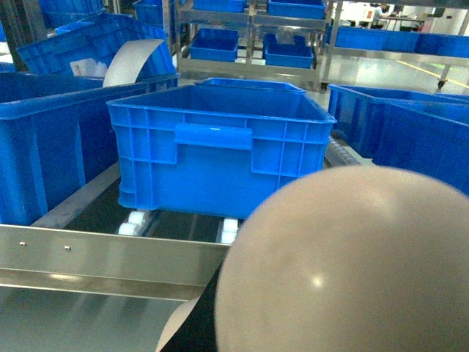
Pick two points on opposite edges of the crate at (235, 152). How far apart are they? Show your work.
Actual size ≈ 29.1 cm
Opposite edges: (118, 143), (323, 159)
Apparent size = √((323 − 118)² + (159 − 143)²) = 206 px
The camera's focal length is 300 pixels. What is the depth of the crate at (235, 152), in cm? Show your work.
Distance from the camera = focal length × actual size / apparent size = 300 × 29.1 / 206 = 42.4 cm
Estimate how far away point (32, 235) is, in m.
0.367
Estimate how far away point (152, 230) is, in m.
0.477
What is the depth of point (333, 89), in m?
1.146
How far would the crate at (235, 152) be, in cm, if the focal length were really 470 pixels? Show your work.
Distance from the camera = focal length × actual size / apparent size = 470 × 29.1 / 206 = 66.4 cm
